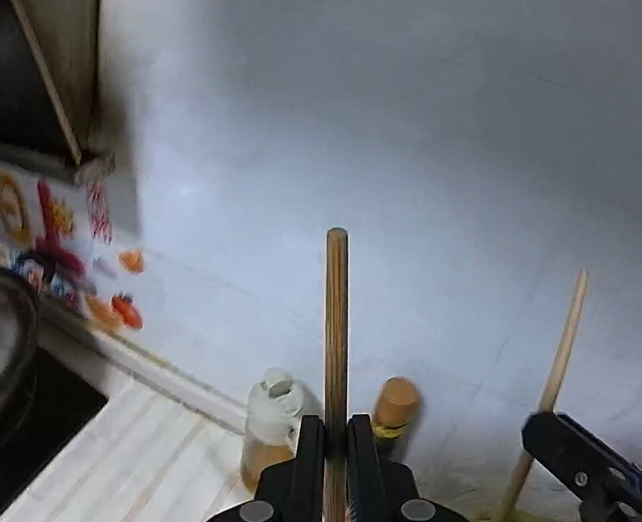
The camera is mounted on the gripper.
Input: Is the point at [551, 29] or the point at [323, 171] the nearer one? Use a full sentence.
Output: Comparing the point at [551, 29] with the point at [323, 171], the nearer to the camera is the point at [551, 29].
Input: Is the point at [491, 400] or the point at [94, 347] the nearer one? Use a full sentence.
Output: Comparing the point at [491, 400] with the point at [94, 347], the nearer to the camera is the point at [491, 400].
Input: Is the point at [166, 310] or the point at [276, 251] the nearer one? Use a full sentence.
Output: Comparing the point at [166, 310] with the point at [276, 251], the nearer to the camera is the point at [276, 251].
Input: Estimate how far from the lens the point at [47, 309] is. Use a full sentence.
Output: The z-distance from the camera to the point at [47, 309] is 0.651 metres.
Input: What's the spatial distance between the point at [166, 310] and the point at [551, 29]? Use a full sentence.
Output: Measured point to point, the point at [166, 310] and the point at [551, 29] are 0.496 metres apart.
